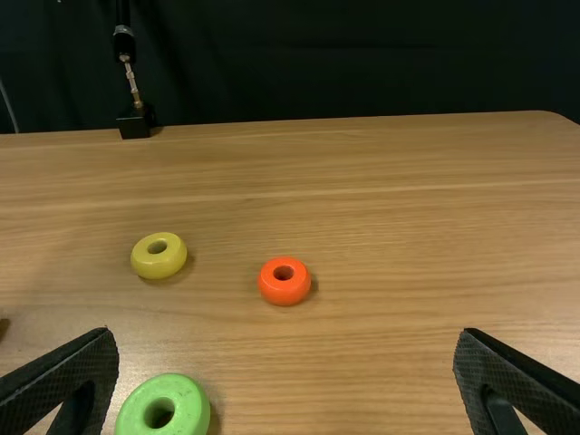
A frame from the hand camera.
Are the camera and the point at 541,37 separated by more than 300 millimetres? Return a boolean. True
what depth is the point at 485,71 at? 614 millimetres.
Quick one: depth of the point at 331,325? 268 millimetres.
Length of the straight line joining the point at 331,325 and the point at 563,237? 254 millimetres.
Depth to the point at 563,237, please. 338 millimetres.
